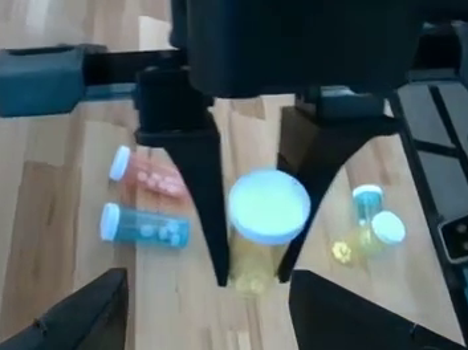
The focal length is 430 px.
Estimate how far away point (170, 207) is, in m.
0.34
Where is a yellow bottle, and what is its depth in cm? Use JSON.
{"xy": [263, 226], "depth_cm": 13.6}
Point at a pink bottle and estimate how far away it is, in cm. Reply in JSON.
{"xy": [147, 173], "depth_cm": 35.0}
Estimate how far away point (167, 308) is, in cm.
30.8
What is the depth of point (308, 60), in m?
0.10
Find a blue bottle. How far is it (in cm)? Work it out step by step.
Position in the image: (146, 226)
Edge pixels: (101, 220), (188, 237)
Span in pixels = sqrt((188 - 101)**2 + (237 - 220)**2) = 89 px
True span ~ 6.7 cm
Distance = focal length * true span / span in pixels = 430 * 6.7 / 89 = 32.4 cm
